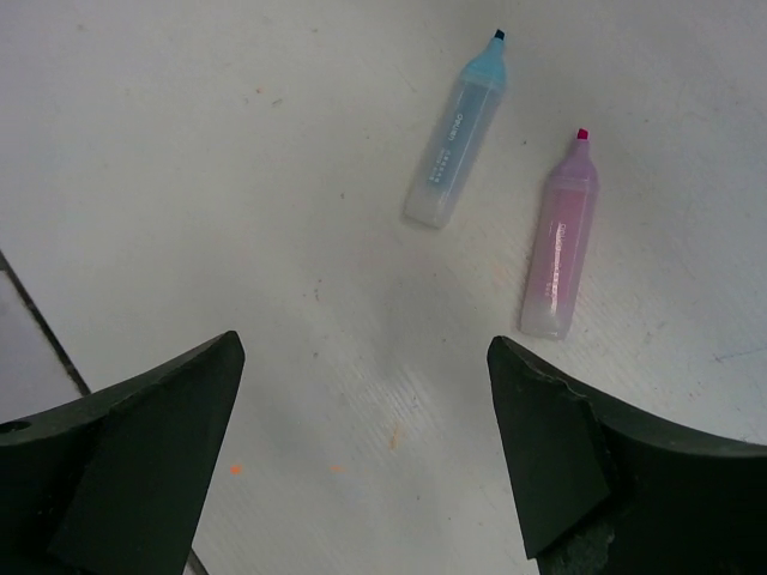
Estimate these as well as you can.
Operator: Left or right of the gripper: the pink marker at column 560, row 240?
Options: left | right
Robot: right
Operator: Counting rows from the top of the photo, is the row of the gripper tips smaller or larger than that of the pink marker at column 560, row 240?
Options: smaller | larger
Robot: larger
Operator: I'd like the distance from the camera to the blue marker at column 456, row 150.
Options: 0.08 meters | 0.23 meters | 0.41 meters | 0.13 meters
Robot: 0.23 meters
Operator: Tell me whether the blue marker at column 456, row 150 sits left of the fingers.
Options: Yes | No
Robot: No
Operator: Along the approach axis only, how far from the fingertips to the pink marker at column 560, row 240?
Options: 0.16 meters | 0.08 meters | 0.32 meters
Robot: 0.08 meters
